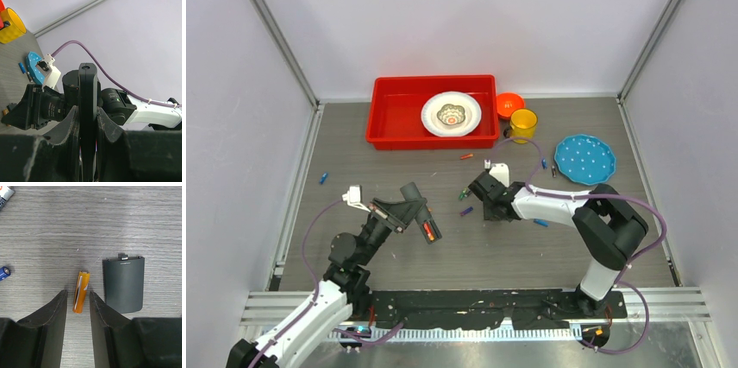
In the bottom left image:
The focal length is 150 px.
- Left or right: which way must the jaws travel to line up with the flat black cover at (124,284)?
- right
